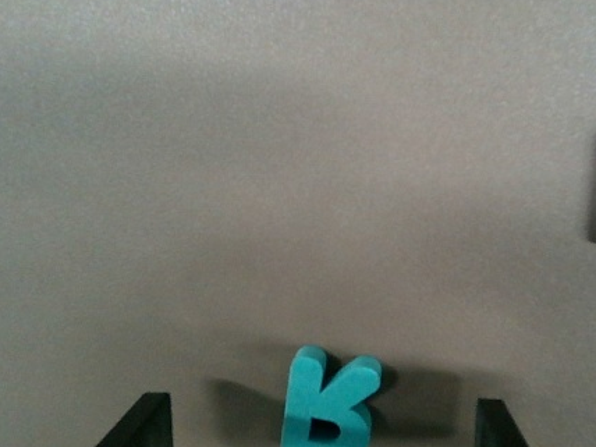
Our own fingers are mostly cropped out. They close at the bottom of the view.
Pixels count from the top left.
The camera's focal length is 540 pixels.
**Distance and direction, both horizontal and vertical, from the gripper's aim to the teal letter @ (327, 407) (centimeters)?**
Right by 0.2 cm; up by 1.2 cm

